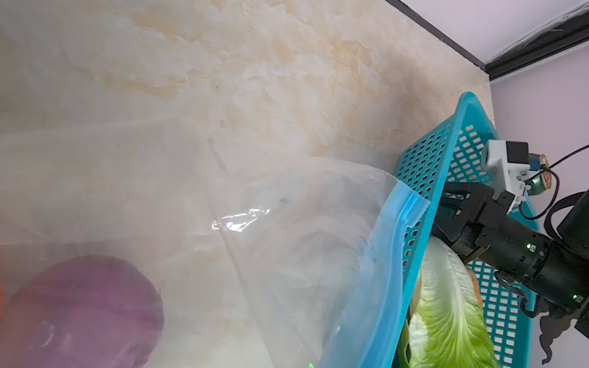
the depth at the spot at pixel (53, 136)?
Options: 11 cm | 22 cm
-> 22 cm
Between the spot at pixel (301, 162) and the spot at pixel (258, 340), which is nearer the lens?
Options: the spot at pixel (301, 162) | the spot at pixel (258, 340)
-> the spot at pixel (258, 340)
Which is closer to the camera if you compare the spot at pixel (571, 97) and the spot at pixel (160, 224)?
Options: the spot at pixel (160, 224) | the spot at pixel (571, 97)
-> the spot at pixel (160, 224)
